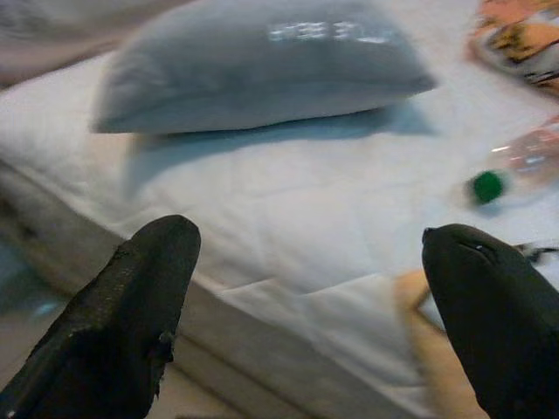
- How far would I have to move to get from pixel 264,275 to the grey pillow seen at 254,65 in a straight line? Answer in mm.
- 228mm
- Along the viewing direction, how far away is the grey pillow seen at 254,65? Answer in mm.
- 389mm
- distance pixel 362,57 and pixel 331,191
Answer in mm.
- 156mm
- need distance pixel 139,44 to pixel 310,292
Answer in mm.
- 322mm
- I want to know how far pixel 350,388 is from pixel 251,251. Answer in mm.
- 170mm
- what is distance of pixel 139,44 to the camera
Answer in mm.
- 383mm
